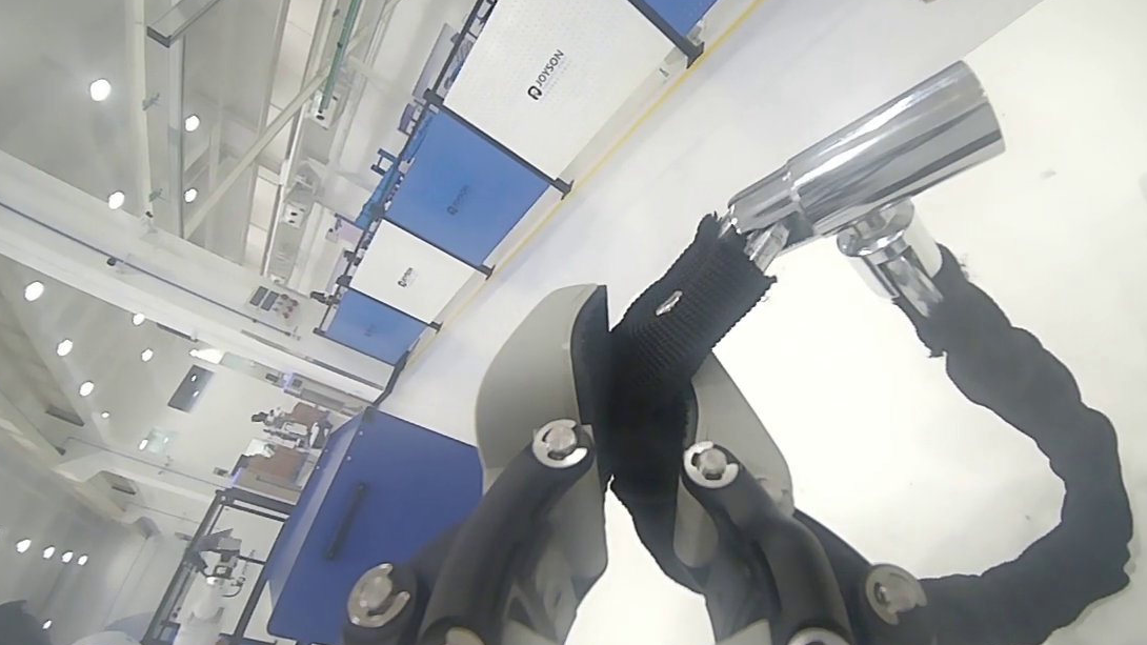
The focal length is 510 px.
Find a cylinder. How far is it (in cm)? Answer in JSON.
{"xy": [941, 128], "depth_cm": 7.7}
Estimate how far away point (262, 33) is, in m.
4.269
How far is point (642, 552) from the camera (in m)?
0.494
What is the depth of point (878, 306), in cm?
40.1
